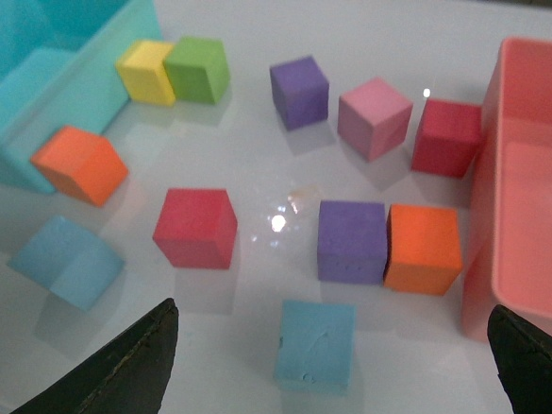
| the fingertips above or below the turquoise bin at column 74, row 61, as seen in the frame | below |
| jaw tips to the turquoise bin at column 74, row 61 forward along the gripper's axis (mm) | 340 |
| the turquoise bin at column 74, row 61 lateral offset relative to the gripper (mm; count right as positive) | -243 |
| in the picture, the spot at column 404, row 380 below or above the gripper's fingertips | below |
